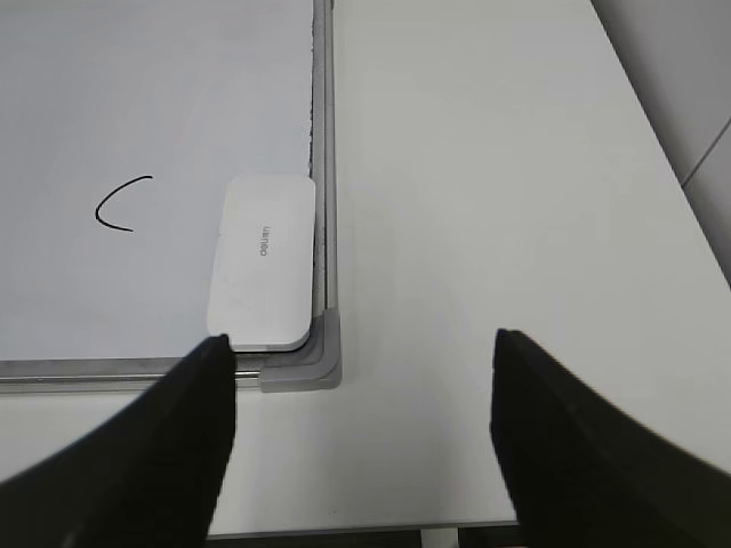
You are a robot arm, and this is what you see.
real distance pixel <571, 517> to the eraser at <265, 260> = 29 cm
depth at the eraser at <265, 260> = 35 cm
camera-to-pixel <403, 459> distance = 32 cm
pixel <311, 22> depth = 55 cm
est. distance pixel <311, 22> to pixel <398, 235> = 27 cm
